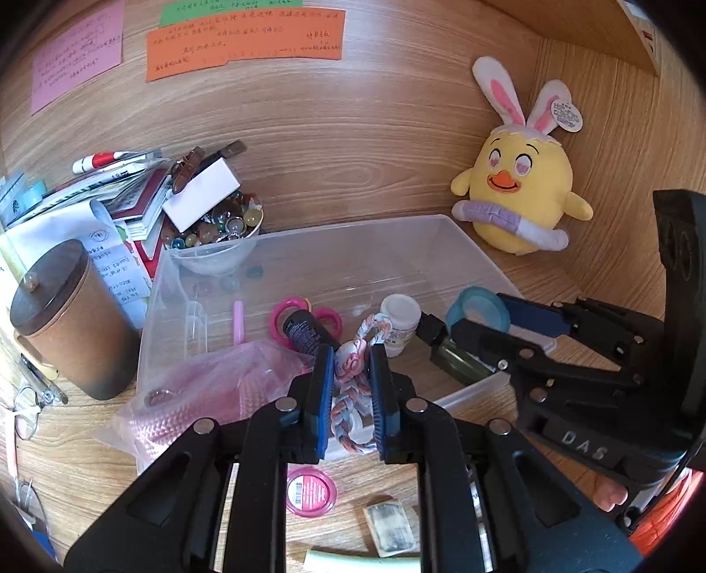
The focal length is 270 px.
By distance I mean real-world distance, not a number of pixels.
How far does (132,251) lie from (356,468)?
244mm

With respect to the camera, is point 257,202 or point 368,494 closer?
point 368,494

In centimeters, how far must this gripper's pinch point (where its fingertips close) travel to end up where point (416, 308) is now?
7.5

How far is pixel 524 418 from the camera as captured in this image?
0.257 ft

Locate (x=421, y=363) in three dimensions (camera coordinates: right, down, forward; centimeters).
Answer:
(5.7, 6.5, 21.5)

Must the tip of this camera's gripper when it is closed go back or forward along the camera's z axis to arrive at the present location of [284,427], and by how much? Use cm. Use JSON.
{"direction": "back", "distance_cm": 6.1}

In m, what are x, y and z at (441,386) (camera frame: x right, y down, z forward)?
(0.072, 0.082, 0.201)

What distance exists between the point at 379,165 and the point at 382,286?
0.546 feet

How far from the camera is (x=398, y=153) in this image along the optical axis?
1.062ft

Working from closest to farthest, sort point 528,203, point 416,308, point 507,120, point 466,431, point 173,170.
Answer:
1. point 466,431
2. point 416,308
3. point 173,170
4. point 528,203
5. point 507,120

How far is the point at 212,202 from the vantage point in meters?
0.211

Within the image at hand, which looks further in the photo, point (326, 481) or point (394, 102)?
point (394, 102)

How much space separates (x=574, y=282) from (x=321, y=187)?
39.5 centimetres

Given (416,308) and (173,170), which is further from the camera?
(173,170)

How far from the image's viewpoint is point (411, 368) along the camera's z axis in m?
0.211

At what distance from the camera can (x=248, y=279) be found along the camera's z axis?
0.224m

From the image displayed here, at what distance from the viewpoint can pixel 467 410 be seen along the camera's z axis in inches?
7.31

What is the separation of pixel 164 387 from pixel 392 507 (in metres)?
0.150

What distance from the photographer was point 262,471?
5.0 centimetres

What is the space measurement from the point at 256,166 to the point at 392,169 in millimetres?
176

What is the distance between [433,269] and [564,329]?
162mm

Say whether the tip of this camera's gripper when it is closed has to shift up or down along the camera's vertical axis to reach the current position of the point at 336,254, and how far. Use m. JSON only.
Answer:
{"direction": "up", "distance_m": 0.062}

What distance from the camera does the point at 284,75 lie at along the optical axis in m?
0.211

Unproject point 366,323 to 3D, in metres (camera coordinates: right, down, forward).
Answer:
(0.007, 0.019, 0.136)

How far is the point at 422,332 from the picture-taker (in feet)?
0.676

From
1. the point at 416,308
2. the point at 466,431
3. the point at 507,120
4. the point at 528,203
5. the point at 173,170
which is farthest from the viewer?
the point at 507,120

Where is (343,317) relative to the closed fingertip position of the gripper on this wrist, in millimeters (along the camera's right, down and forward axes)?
(-8, -6, 112)
